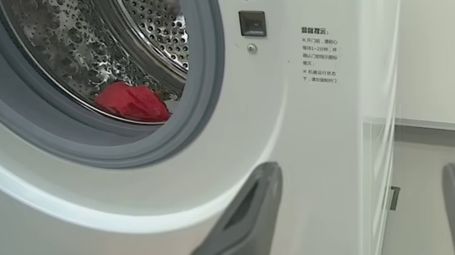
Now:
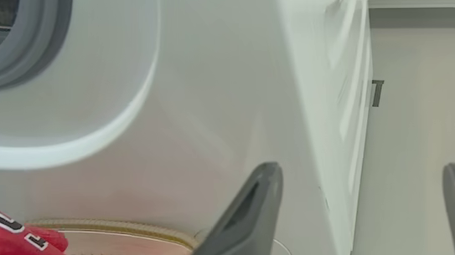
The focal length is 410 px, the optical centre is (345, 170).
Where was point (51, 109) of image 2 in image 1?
[164, 188]
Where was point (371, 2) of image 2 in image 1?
[397, 120]
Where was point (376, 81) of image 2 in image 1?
[394, 187]
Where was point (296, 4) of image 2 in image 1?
[367, 140]
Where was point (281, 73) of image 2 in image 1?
[351, 185]
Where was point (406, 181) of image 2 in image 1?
out of view
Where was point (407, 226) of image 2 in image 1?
out of view
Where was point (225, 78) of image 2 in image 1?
[310, 183]
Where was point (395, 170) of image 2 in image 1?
out of view
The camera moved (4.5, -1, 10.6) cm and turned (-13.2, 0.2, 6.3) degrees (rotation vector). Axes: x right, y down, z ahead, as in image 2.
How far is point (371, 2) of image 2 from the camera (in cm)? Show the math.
In image 1: (397, 120)
Lens distortion: small
With the camera's turn undone = (397, 120) rotated by (13.2, -0.2, -6.3) degrees = (387, 14)
Shift in x = 387 - 371 = 16 px
Pixels from centre = 387 - 345 = 42 px
Depth = (focal length · move right - pixels from centre · move ahead) / shift = (410 · 4.5 - 42 · 10.6) / 16 = (1845 - 445.2) / 16 = 1399.8 / 16 = 87.5 cm
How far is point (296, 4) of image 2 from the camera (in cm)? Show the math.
In image 1: (367, 140)
Lens distortion: small
With the camera's turn undone = (367, 140) rotated by (13.2, -0.2, -6.3) degrees = (358, 40)
Shift in x = 358 - 296 = 62 px
Pixels from centre = 358 - 345 = 13 px
Depth = (focal length · move right - pixels from centre · move ahead) / shift = (410 · 4.5 - 13 · 10.6) / 62 = (1845 - 137.8) / 62 = 1707.2 / 62 = 27.5 cm
